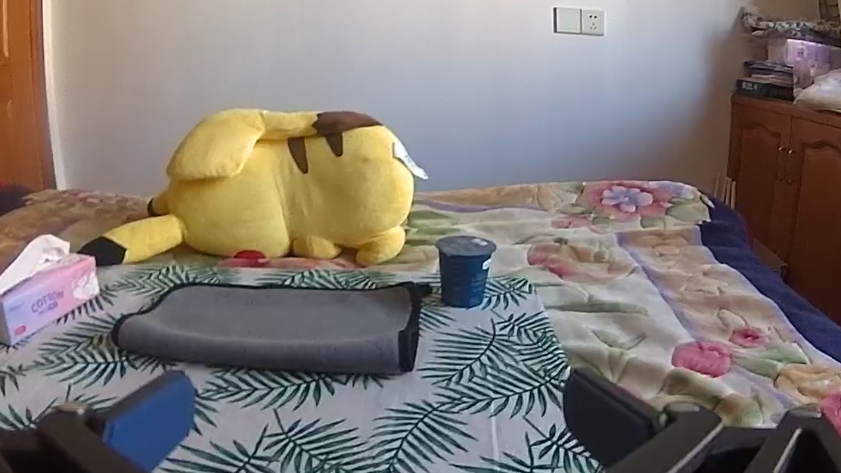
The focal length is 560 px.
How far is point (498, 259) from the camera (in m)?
0.791
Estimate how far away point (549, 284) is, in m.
0.705
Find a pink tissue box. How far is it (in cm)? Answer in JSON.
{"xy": [7, 318], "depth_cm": 48.1}
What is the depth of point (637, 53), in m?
1.593
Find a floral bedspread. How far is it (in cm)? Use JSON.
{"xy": [641, 304], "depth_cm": 63.6}
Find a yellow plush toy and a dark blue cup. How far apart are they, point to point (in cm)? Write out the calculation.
Yellow plush toy: at (275, 185), depth ≈ 79.5 cm
Dark blue cup: at (464, 256), depth ≈ 58.6 cm
Gap in the image plane ≈ 25.9 cm
Depth gap = 79.5 - 58.6 = 20.9 cm
Total distance = √(gap in the image plane² + depth gap²) = √(25.9² + 20.9²) = 33.3 cm
